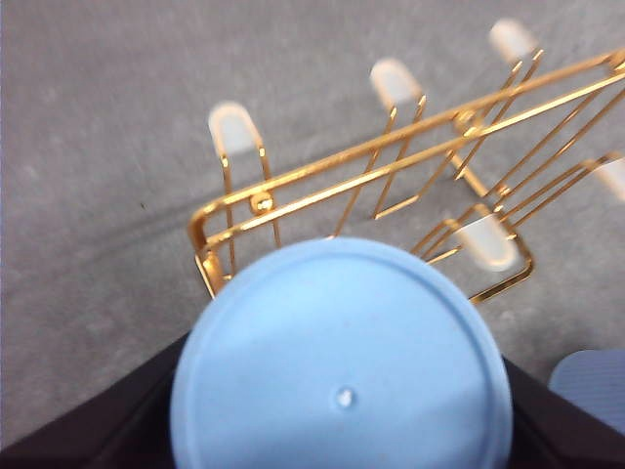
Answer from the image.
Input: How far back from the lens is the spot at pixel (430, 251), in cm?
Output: 34.1 centimetres.
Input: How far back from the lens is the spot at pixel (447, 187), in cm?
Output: 37.1 centimetres.
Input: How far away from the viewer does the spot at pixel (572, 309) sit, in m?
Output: 0.339 metres.
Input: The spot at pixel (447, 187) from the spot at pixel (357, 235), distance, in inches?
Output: 3.6 inches.
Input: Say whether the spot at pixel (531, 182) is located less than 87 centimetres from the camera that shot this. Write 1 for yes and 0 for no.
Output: 1
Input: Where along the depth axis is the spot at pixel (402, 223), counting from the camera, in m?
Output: 0.352 metres.
